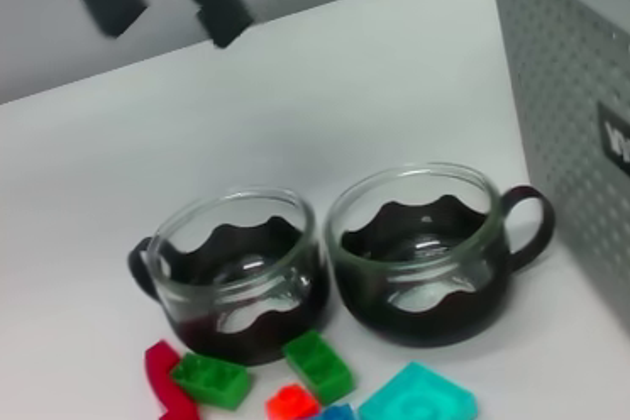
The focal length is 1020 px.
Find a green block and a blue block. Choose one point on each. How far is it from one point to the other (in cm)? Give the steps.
Green block: at (319, 366), depth ≈ 41.6 cm
Blue block: at (414, 412), depth ≈ 38.5 cm
Difference across the image ≈ 3.6 cm
Depth difference = 41.6 − 38.5 = 3.1 cm
Total distance = √(difference across the image² + depth difference²) = √(3.6² + 3.1²) = 4.8 cm
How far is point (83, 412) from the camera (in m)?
0.439
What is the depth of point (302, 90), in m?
0.658
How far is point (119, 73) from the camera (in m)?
0.747
